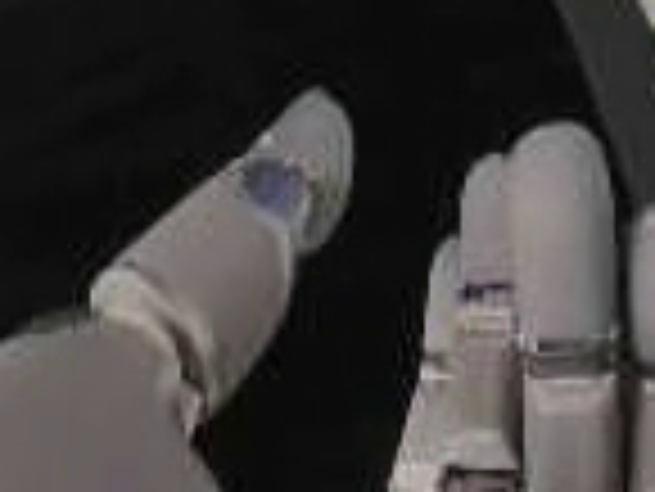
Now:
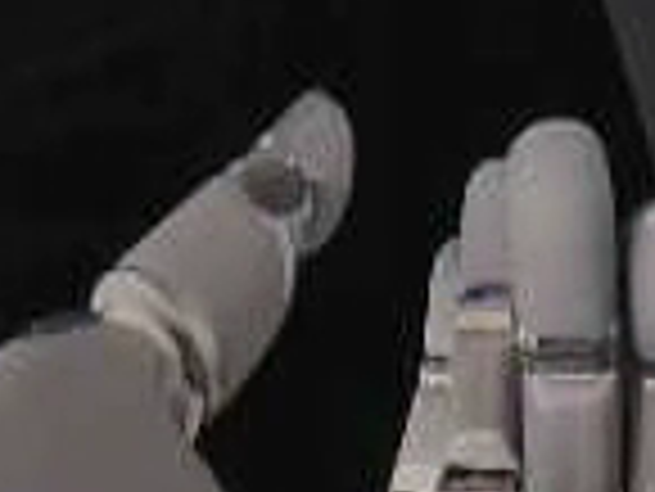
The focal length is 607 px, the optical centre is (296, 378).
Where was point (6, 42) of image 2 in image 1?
out of view
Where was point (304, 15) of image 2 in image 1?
[278, 57]
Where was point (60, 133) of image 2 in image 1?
[45, 188]
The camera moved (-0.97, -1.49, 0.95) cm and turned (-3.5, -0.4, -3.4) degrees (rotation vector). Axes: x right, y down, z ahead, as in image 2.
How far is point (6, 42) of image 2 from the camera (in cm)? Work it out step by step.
Same point in image 1: out of view, so can't triangulate
Depth by eye ~ 100.7 cm
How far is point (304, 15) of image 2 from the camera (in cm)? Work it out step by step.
Same point in image 1: (278, 57)
Lens distortion: too large to triangulate
Depth by eye ~ 82.4 cm
